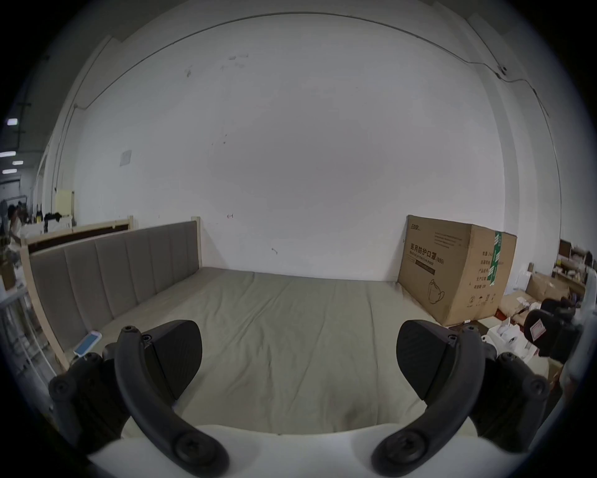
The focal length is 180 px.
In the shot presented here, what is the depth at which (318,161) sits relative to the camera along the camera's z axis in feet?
3.56

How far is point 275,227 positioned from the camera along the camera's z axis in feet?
3.87

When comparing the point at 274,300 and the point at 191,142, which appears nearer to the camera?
the point at 274,300

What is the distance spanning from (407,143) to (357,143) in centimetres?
40.5

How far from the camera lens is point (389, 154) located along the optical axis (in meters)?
1.04

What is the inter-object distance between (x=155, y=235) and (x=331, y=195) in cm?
107.9

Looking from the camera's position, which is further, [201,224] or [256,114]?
[201,224]

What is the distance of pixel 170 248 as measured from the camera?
0.86 m

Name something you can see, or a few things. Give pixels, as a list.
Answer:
- phone (87, 342)

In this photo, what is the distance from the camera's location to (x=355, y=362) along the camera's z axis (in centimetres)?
46.7

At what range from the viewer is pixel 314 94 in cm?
99.2

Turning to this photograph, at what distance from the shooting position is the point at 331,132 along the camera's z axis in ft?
3.42

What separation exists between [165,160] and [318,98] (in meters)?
1.34

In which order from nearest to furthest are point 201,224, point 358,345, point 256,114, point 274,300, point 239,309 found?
point 358,345, point 239,309, point 274,300, point 256,114, point 201,224

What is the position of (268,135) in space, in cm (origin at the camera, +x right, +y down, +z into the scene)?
(-20.8, -71.5, 107.1)

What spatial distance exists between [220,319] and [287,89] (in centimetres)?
149.7

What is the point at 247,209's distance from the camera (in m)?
1.17

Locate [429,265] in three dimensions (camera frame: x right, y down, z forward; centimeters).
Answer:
(74.3, 14.7, 82.4)
